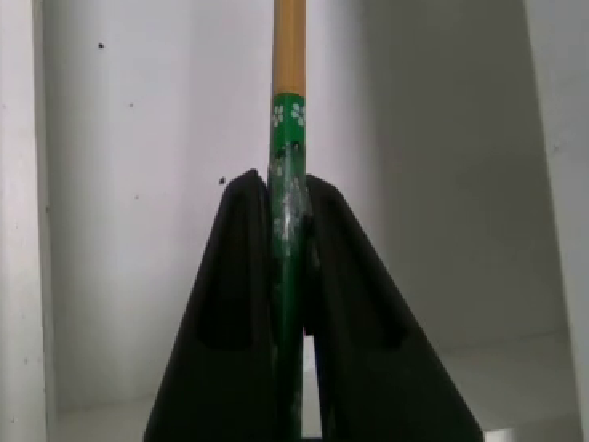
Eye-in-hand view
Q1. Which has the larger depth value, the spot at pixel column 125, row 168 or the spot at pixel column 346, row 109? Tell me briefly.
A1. The spot at pixel column 346, row 109 is the more distant one.

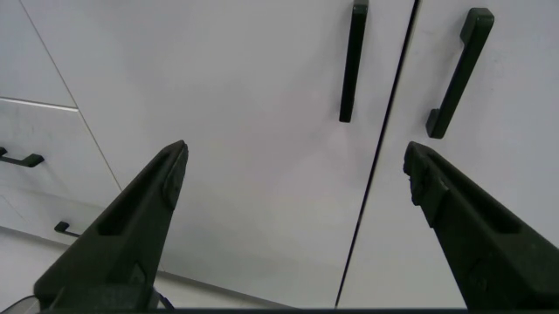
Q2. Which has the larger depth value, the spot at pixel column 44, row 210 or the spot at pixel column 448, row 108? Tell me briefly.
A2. The spot at pixel column 44, row 210 is the more distant one.

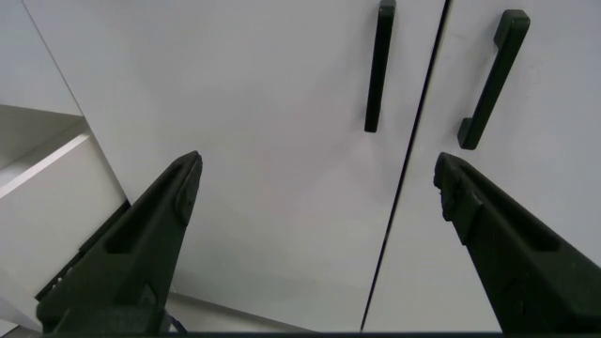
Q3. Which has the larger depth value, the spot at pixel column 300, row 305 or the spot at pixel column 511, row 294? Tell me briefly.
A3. The spot at pixel column 300, row 305 is the more distant one.

